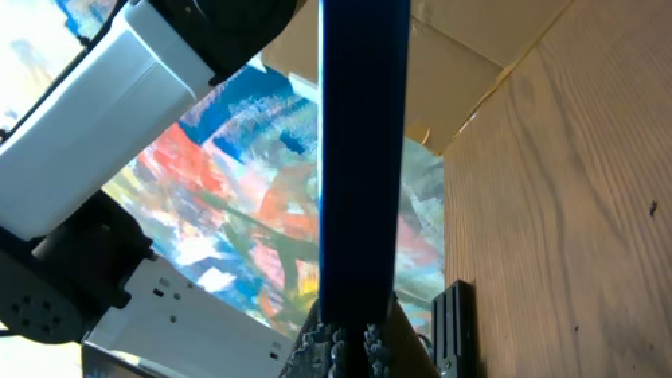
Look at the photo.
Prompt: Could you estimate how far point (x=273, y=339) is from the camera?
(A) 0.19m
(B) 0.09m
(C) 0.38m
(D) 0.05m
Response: C

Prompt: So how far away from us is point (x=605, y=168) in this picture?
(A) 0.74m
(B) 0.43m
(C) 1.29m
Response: B

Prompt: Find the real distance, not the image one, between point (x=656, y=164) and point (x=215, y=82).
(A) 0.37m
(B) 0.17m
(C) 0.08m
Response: A

